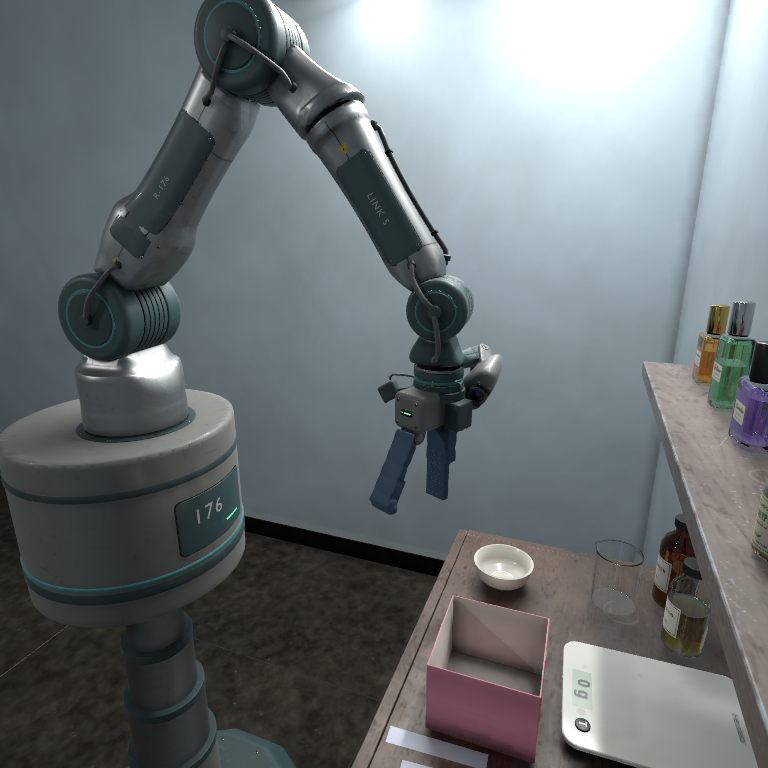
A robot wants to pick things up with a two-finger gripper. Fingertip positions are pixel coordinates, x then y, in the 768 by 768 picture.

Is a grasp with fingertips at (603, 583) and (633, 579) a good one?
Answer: No

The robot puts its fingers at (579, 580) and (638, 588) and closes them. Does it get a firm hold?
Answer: No

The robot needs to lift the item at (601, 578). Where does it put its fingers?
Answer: [[587, 570], [648, 584]]

